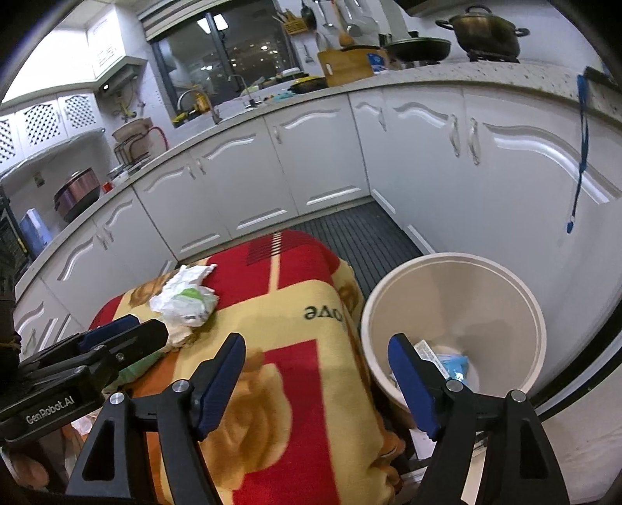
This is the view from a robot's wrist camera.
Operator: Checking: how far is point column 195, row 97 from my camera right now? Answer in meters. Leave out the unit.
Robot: 1.23
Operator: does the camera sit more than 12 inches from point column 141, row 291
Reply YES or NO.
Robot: YES
